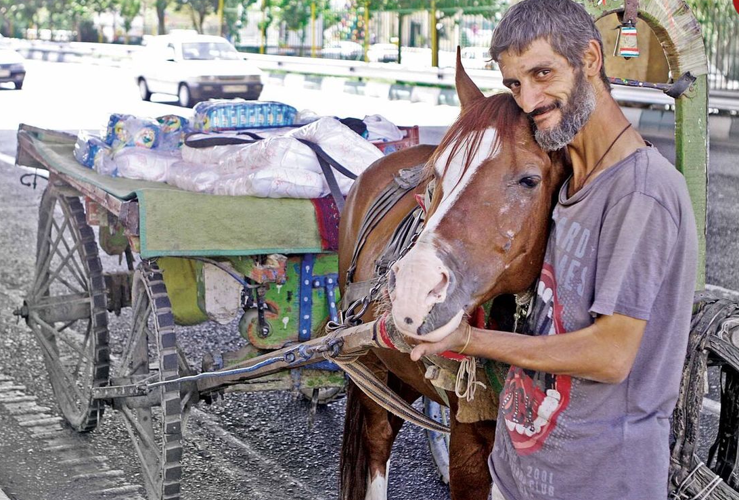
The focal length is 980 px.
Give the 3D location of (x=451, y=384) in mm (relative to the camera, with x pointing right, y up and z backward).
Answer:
(216, -353, -2559)

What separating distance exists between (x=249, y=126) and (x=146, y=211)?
135cm

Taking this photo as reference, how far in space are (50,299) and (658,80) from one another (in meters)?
13.4

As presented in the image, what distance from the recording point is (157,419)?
4.90m

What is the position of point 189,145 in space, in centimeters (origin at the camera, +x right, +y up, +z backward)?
(-82, 48, -446)

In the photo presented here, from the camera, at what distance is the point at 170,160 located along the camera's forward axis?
452cm

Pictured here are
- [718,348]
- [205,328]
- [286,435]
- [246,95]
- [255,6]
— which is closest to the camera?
[718,348]

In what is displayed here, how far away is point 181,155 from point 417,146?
4.28 ft

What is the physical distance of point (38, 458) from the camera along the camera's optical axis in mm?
4486

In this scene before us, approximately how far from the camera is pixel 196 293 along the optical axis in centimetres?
439

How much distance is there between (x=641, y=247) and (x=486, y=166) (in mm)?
399

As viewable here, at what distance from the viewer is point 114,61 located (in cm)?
3923

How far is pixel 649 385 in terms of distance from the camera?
1.92m

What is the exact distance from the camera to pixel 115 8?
50600mm

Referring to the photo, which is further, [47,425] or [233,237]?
[47,425]

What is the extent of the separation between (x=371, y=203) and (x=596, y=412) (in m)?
1.84

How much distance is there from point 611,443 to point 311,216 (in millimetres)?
2152

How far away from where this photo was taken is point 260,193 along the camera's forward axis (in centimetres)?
385

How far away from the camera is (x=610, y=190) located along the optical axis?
190cm

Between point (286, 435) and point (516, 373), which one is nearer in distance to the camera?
point (516, 373)

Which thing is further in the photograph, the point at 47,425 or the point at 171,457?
the point at 47,425

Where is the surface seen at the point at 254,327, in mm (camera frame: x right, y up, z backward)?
(-464, -314, -3950)

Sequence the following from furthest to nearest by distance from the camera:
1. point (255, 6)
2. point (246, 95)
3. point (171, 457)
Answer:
point (255, 6) → point (246, 95) → point (171, 457)
